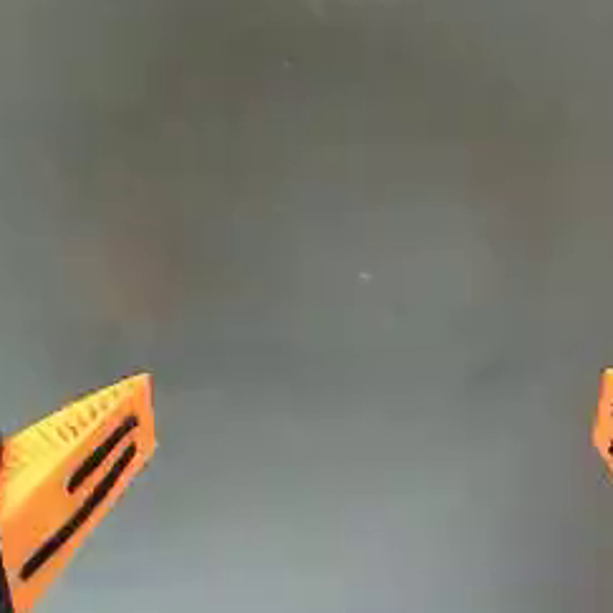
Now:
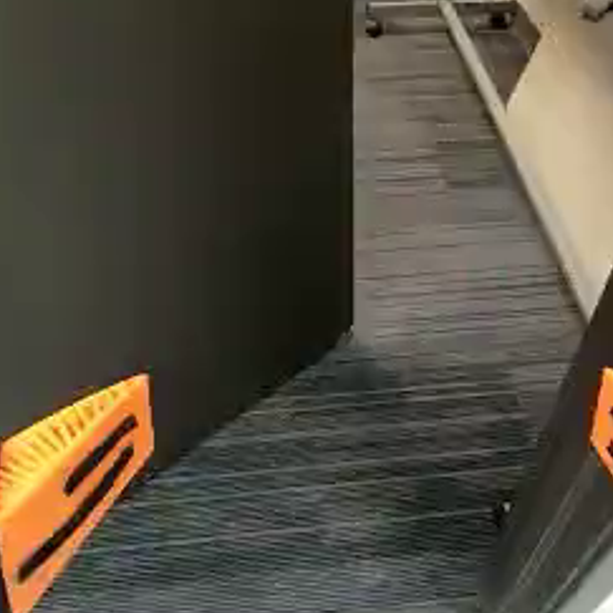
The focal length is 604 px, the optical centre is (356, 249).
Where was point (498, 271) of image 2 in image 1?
out of view
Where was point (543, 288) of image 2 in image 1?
out of view
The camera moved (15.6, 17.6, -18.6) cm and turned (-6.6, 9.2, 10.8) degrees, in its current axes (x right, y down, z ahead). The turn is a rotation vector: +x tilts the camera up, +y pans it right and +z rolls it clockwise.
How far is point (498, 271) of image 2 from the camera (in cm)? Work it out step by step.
Same point in image 1: out of view, so can't triangulate
Depth ≈ 137.9 cm
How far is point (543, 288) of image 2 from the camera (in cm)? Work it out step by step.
Same point in image 1: out of view, so can't triangulate
Depth ≈ 134.3 cm
